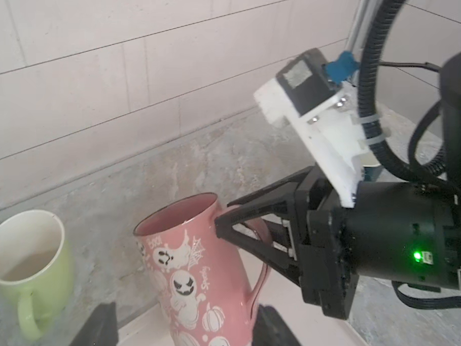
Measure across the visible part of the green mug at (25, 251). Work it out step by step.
Physical size ≈ 11.7 cm
Endpoints: (6, 220), (62, 309)
Size in the image = sqrt((62 - 6)^2 + (309 - 220)^2) = 105 px
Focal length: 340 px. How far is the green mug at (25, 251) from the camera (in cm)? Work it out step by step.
Distance = focal length * physical size / size in the image = 340 * 11.7 / 105 = 37.9 cm
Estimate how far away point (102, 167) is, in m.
0.615
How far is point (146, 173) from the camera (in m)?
0.576
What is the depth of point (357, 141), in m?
0.214
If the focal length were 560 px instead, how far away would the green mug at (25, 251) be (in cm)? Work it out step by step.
Distance = focal length * physical size / size in the image = 560 * 11.7 / 105 = 62.4 cm
